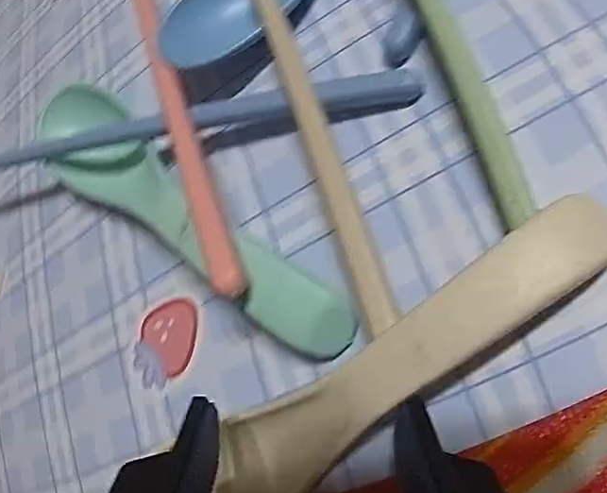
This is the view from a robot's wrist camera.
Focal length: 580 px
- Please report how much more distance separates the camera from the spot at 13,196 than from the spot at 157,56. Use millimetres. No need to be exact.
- 69 mm
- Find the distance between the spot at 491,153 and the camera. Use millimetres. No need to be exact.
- 125 mm
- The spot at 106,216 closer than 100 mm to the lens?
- no
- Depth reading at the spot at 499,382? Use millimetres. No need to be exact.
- 121 mm
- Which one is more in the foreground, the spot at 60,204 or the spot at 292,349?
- the spot at 292,349
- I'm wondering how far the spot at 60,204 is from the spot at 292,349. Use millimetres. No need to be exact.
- 127 mm
